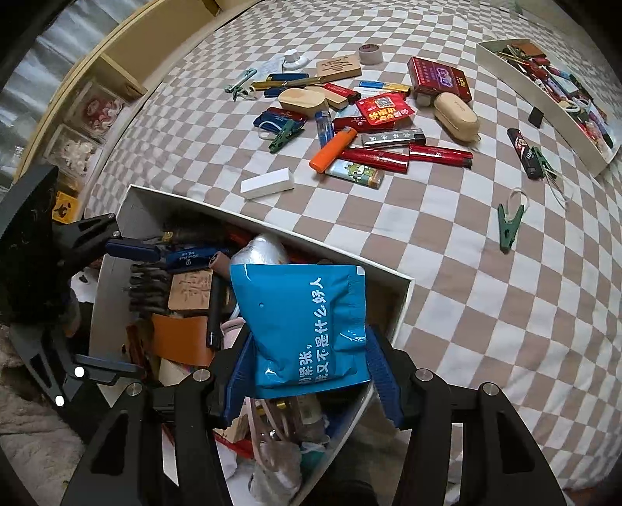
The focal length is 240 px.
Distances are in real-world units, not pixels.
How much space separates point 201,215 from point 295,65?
1.227ft

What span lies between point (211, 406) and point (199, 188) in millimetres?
340

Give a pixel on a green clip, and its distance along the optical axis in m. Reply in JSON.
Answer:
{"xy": [509, 226], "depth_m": 0.184}

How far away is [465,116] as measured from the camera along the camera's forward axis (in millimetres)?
201

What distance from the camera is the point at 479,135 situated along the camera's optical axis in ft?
0.74

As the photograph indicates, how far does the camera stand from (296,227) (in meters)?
0.26

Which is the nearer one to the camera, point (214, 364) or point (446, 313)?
point (214, 364)

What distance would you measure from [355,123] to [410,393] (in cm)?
30.5

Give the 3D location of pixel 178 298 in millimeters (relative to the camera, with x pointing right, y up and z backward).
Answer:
(-137, -31, -214)

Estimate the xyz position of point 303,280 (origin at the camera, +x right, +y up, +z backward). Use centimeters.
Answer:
(-0.4, -0.6, -10.7)

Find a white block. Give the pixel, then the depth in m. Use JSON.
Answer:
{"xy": [266, 183], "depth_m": 0.270}

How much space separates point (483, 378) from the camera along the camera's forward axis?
0.17 m

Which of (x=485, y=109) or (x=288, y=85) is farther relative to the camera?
(x=288, y=85)

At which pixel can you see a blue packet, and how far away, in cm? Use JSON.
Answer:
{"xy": [299, 311], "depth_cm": 10.3}

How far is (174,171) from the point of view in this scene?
35.1cm

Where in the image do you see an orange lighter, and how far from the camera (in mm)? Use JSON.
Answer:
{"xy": [332, 150], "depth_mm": 258}

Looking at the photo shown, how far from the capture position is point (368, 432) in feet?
0.64

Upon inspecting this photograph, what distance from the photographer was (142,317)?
0.25 metres

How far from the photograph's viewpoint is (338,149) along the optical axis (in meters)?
0.26

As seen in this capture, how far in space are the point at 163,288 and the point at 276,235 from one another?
167 millimetres

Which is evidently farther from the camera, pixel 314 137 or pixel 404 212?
pixel 314 137
